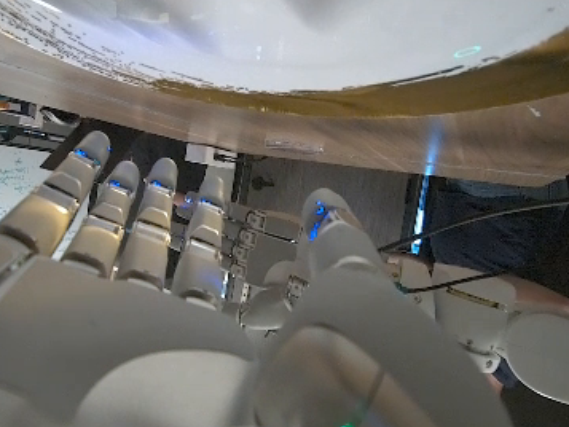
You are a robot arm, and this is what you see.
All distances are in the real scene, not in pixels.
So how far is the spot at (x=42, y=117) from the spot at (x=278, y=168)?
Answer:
1.338 m
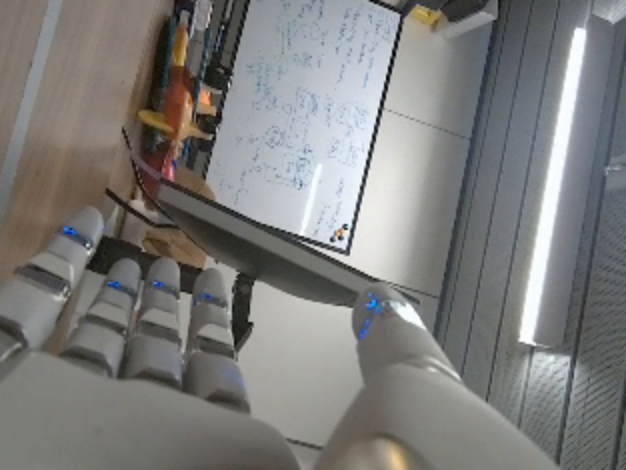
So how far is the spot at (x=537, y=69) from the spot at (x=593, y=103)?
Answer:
0.459 m
